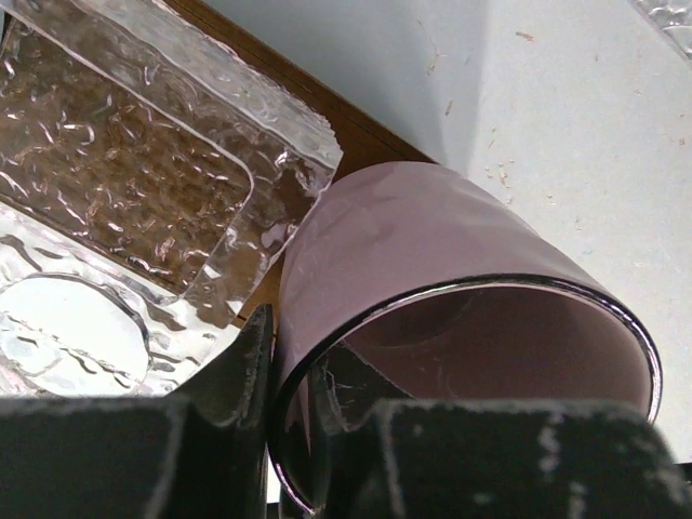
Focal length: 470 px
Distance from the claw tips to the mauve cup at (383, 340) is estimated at 4.2cm.
